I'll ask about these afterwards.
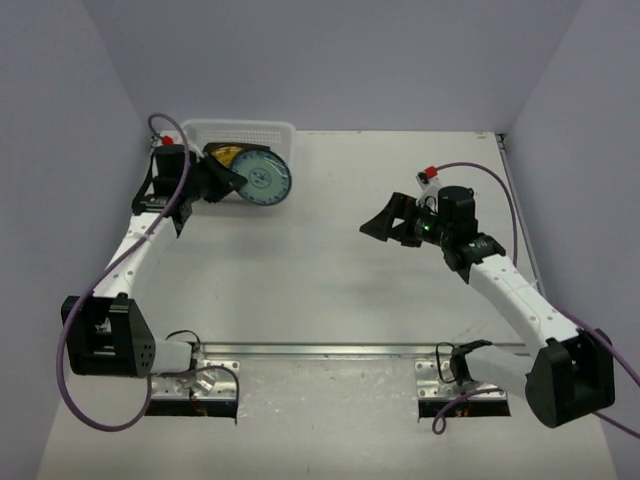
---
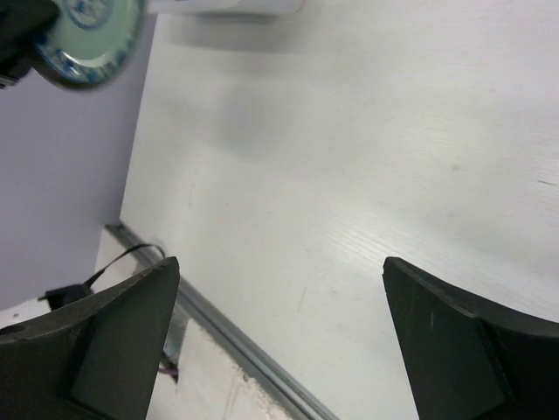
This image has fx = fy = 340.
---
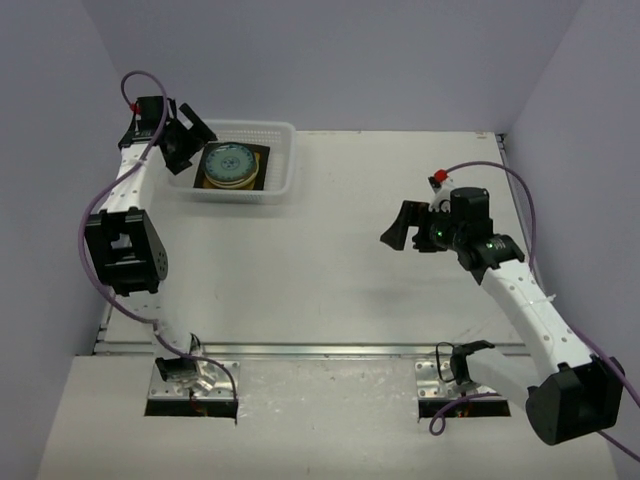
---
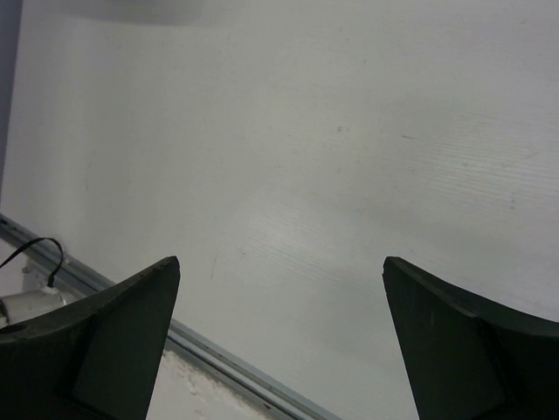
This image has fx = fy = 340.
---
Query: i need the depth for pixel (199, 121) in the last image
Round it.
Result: About 41 centimeters.
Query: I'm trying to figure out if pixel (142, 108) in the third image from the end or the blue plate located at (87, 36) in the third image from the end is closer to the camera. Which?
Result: The blue plate located at (87, 36) in the third image from the end.
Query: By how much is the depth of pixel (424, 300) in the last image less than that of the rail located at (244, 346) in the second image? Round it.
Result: 34 centimeters.
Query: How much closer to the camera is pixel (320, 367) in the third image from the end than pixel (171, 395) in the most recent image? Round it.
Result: 7 centimeters.
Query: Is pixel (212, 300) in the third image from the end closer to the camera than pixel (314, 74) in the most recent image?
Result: No.
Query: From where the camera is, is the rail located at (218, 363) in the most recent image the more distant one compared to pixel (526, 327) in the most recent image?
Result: Yes.
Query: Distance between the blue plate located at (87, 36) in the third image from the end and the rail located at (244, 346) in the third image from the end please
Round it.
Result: About 38 centimeters.
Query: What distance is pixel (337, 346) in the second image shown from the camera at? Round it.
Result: About 35 centimeters.
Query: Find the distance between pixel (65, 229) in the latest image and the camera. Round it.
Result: About 54 centimeters.
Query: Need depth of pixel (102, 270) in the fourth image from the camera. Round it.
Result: About 50 centimeters.
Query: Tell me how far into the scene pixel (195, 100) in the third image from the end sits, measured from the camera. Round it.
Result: About 56 centimeters.
